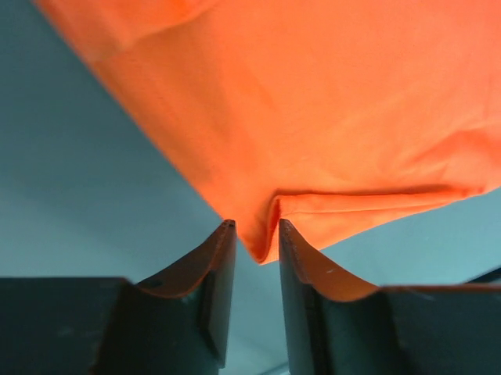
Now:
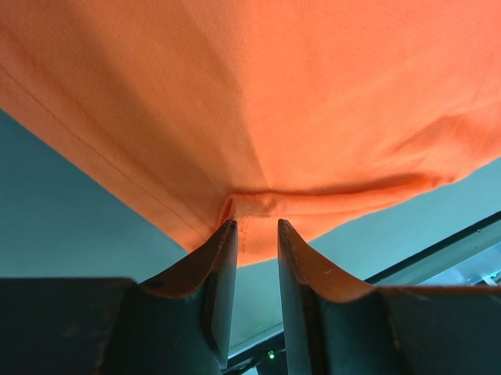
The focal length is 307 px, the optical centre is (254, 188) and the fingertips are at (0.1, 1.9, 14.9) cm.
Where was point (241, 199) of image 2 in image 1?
[286, 198]
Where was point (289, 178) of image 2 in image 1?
[323, 182]
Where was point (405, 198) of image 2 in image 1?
[434, 203]
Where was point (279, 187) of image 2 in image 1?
[316, 189]
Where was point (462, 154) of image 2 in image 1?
[484, 166]
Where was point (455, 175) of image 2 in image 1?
[483, 186]
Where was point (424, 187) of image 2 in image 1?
[453, 195]
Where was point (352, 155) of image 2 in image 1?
[376, 164]
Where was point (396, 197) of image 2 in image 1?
[425, 202]
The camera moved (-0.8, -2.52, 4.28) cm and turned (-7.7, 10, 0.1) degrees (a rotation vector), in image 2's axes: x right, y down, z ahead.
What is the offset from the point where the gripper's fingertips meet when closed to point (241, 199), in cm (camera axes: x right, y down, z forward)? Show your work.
In image 1: (286, 198)
Lens distortion: small
Without the rotation = (286, 198) rotated by (7.7, -10, -0.1) degrees = (232, 157)
Shift in y = 157 − 199 = -42 px
Pixels from centre = 157 − 188 = -31 px
Depth = (focal length × move down − pixels from centre × move ahead) / shift = (307 × (-2.52) − (-31) × 4.28) / (-42) = (-773.64 − (-132.68)) / (-42) = -640.96 / (-42) = 15.3 cm
Right of the camera = (x − centre x) × depth / focal length = (241 − 254) × 15.3 / 307 = -0.6 cm
Down from the camera = (y − centre y) × depth / focal length = (199 − 188) × 15.3 / 307 = 0.5 cm
Offset = (right, down, depth) − fingertips = (-0.6, 0.5, 15.3) − (0.1, 1.9, 14.9) = (-0.7, -1.4, 0.4) cm
Between the fingers? maybe
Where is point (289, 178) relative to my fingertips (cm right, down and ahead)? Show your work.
In image 1: (323, 182)
Lens distortion: small
Without the rotation = (323, 182) rotated by (7.7, -10, -0.1) degrees = (269, 141)
Shift in y = 141 − 178 = -37 px
Pixels from centre = 141 − 188 = -47 px
Depth = (focal length × move down − pixels from centre × move ahead) / shift = (307 × (-2.52) − (-47) × 4.28) / (-37) = (-773.64 − (-201.16)) / (-37) = -572.48 / (-37) = 15.5 cm
Right of the camera = (x − centre x) × depth / focal length = (289 − 254) × 15.5 / 307 = 1.8 cm
Down from the camera = (y − centre y) × depth / focal length = (178 − 188) × 15.5 / 307 = -0.5 cm
Offset = (right, down, depth) − fingertips = (1.8, -0.5, 15.5) − (0.1, 1.9, 14.9) = (1.7, -2.4, 0.6) cm
Between the fingers? no
